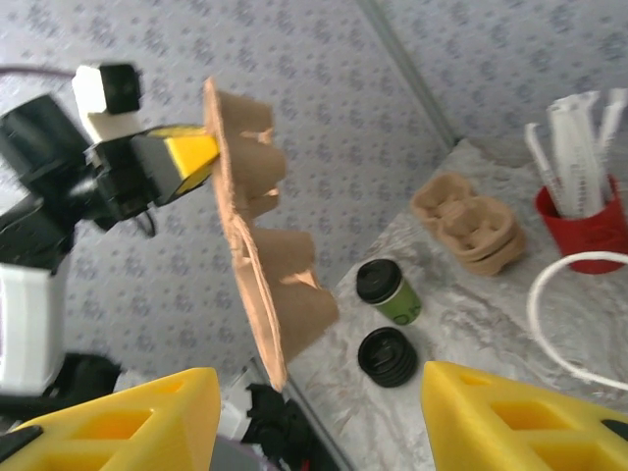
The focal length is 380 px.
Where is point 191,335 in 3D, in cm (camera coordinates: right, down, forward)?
(-27.7, 22.3, 85.8)

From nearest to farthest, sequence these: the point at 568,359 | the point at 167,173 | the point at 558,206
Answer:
the point at 167,173 → the point at 568,359 → the point at 558,206

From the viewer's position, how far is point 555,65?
667 mm

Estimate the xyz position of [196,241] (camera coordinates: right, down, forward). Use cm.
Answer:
(-25.3, 1.3, 81.8)

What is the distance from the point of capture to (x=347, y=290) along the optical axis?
0.87 meters

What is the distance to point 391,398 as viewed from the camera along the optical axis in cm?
61.6

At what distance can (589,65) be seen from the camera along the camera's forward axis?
0.62m

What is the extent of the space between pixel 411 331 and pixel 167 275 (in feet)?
1.66

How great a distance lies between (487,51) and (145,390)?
861 mm

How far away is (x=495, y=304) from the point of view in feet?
2.00

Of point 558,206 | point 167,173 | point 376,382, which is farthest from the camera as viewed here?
point 376,382

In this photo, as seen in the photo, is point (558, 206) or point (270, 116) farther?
point (558, 206)

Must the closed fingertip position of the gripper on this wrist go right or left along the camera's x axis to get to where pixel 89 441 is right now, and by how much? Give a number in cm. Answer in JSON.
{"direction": "left", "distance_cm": 3.7}

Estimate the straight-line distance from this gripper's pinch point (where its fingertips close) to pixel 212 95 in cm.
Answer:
20.6

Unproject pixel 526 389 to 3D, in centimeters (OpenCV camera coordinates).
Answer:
(4.1, 3.0, 7.3)

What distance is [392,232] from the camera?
2.983 ft

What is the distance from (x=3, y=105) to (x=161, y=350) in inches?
21.31

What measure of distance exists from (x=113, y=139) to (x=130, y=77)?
0.06m

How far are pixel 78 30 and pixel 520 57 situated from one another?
788 mm

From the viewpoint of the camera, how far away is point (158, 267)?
2.609 ft

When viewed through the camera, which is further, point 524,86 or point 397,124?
point 397,124

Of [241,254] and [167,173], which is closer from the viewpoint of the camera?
[241,254]

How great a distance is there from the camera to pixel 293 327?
20.2 centimetres

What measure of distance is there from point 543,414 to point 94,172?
39.4 cm

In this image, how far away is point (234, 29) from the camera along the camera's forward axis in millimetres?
755

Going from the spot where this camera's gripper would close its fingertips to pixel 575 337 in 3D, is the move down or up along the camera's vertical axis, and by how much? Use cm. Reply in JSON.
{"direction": "down", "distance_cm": 9.8}

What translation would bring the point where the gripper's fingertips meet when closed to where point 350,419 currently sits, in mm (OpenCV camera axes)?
(58, 272, 545)
